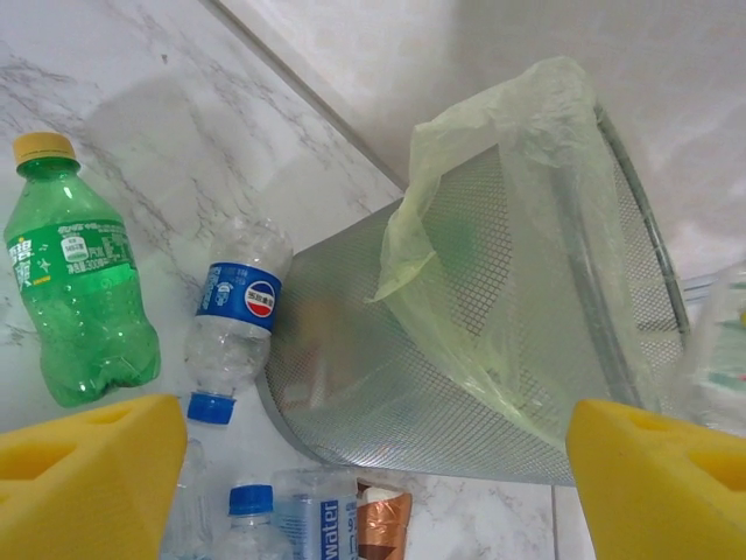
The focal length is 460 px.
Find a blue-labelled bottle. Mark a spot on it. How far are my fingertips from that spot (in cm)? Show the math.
Where the fingertips would meet: pixel (376, 420), depth ≈ 9.5 cm
Blue-labelled bottle: pixel (239, 309), depth ≈ 32.7 cm
Forward = object depth − fingertip depth = 32.7 − 9.5 = 23.2 cm
Right of the fingertips ≈ -9.6 cm
Down from the fingertips ≈ -0.7 cm
Total distance = √(forward² + right² + down²) = √(23.2² + (-9.6)² + (-0.7)²) = 25.1 cm
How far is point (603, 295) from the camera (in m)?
0.189
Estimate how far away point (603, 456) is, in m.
0.081
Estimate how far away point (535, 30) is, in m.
0.457
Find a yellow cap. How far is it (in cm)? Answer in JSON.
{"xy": [44, 147], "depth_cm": 26.6}
